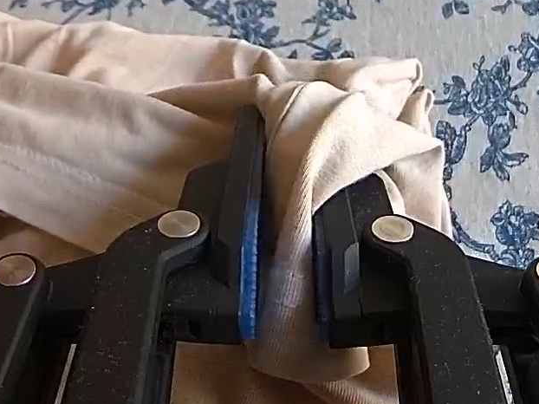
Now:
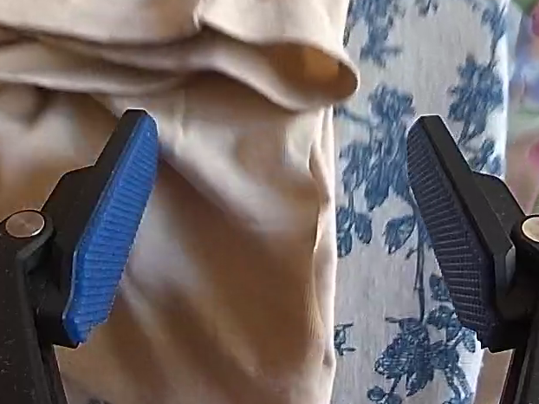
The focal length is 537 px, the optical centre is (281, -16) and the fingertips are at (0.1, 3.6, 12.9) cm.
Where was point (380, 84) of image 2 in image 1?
[504, 202]
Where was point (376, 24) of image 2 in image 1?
[496, 124]
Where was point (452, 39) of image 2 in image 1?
out of view
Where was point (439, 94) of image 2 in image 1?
out of view
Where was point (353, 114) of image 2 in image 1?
[475, 241]
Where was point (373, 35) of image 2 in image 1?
[493, 139]
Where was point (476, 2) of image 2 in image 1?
out of view
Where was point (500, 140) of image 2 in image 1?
out of view
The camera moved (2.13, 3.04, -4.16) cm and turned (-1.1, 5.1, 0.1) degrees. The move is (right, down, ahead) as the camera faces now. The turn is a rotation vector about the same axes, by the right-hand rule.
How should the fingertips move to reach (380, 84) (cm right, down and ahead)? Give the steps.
Same point in image 1: (504, 202)
Lens distortion: too large to triangulate
Depth ≈ 20.6 cm
Right of the camera = (x − centre x) × depth ÷ focal length = (380 − 281) × 20.6 ÷ 537 = 3.8 cm
Down from the camera = (y − centre y) × depth ÷ focal length = (84 − (-16)) × 20.6 ÷ 537 = 3.8 cm
From the fingertips = (right, down, depth) − fingertips = (3.8, 3.8, 20.6) − (0.1, 3.6, 12.9) = (3.7, 0.2, 7.7) cm
Between the fingers? no
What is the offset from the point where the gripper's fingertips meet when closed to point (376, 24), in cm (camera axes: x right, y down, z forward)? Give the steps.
Same point in image 1: (496, 124)
Lens distortion: too large to triangulate
Depth ≈ 22.9 cm
Right of the camera = (x − centre x) × depth ÷ focal length = (376 − 281) × 22.9 ÷ 537 = 4.1 cm
Down from the camera = (y − centre y) × depth ÷ focal length = (24 − (-16)) × 22.9 ÷ 537 = 1.7 cm
From the fingertips = (right, down, depth) − fingertips = (4.1, 1.7, 22.9) − (0.1, 3.6, 12.9) = (4.0, -1.9, 10.0) cm
Between the fingers? no
